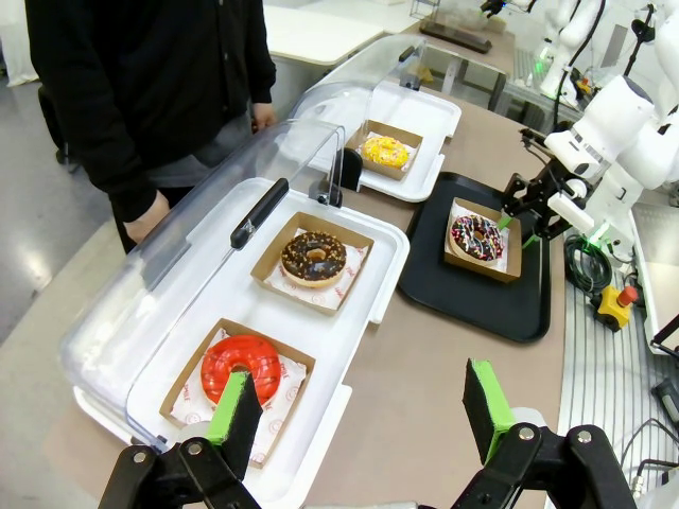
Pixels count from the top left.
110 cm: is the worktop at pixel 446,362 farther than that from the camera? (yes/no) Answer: no
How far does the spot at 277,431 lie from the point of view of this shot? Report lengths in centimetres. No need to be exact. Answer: 40 cm from the camera.
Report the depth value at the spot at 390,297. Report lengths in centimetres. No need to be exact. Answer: That's 55 cm.
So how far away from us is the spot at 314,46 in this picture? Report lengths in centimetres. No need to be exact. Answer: I'd estimate 109 cm.
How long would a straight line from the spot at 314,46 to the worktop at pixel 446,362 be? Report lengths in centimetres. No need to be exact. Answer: The distance is about 108 cm.
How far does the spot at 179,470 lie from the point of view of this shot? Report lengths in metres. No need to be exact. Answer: I'd say 0.09 m.
